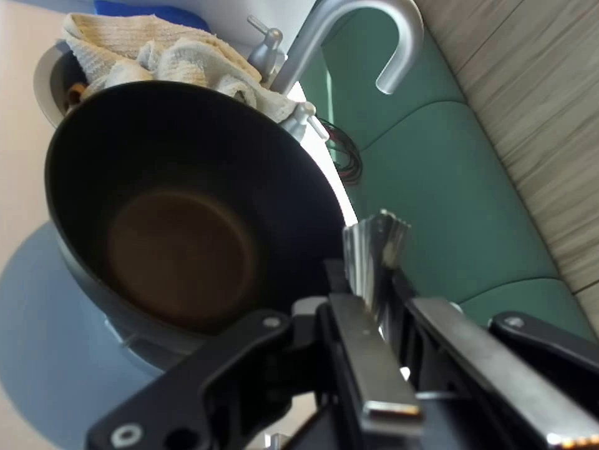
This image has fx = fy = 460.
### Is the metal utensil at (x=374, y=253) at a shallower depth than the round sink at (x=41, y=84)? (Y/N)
Y.

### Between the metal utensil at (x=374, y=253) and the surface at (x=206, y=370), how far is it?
Looks like 7.2 cm.

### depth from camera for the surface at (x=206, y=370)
It's about 9.3 cm away.

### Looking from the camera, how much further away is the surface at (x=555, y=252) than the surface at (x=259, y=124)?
110.9 cm farther.

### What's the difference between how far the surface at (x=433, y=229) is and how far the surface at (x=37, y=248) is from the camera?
By about 126.9 cm.

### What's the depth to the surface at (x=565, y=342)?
Roughly 11.6 cm from the viewpoint.

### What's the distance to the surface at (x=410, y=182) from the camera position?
Its depth is about 167.0 cm.

